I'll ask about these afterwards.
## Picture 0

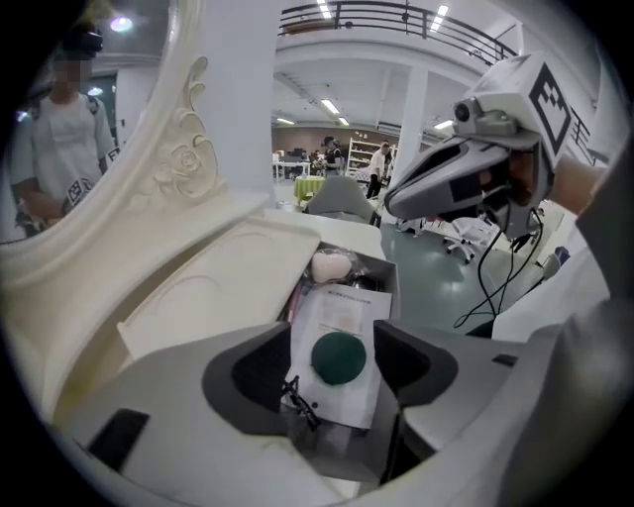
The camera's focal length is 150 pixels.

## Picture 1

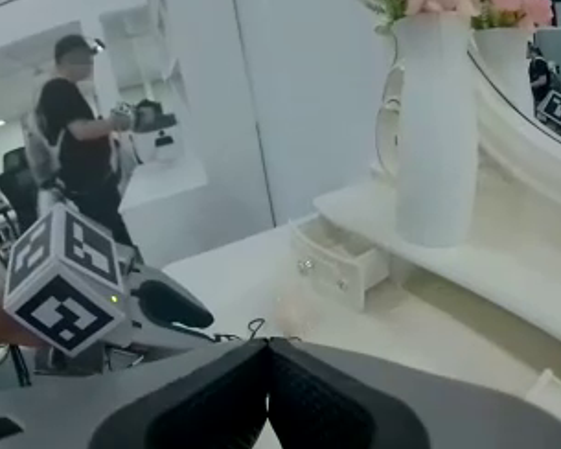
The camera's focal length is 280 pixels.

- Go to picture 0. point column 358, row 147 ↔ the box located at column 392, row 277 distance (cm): 479.8
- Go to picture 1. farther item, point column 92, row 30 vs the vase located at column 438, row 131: point column 92, row 30
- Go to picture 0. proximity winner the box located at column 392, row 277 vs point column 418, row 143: box located at column 392, row 277
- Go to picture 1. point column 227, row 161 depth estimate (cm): 105.9
